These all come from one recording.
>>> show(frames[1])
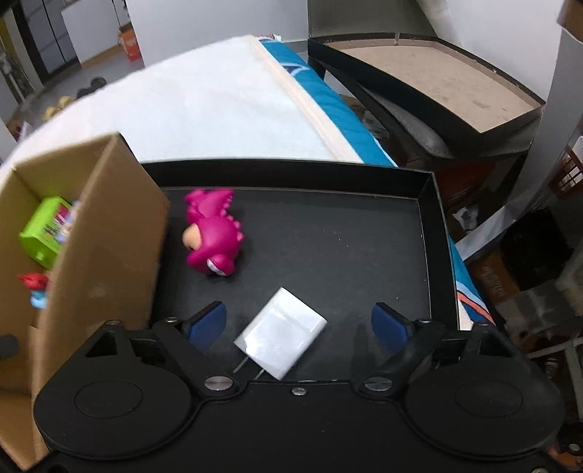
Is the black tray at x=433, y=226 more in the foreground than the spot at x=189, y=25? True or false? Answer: true
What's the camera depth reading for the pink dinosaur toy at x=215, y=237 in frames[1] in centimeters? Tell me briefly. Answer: Roughly 16.8 cm from the viewpoint.
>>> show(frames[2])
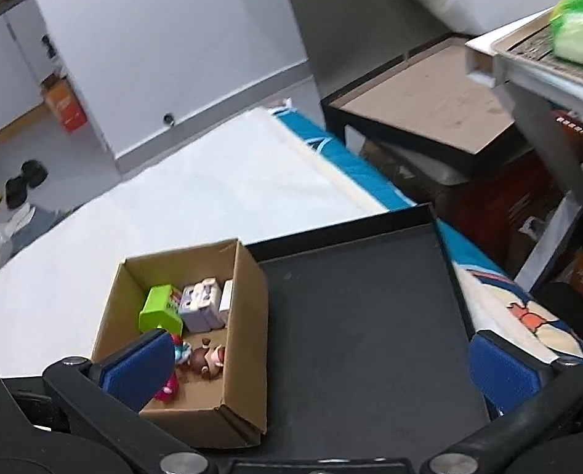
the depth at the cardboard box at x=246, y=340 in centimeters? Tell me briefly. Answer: Roughly 42.2 cm from the viewpoint.
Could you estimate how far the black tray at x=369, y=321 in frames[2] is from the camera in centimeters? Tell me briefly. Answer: It's 48.0 cm away.
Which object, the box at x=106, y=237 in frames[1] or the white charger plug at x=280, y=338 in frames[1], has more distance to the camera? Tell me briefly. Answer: The white charger plug is more distant.
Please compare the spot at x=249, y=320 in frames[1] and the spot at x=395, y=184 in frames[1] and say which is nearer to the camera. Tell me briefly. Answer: Going with the spot at x=249, y=320 in frames[1].
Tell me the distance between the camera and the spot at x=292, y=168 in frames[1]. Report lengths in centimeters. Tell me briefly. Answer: I'd say 20.1 cm.
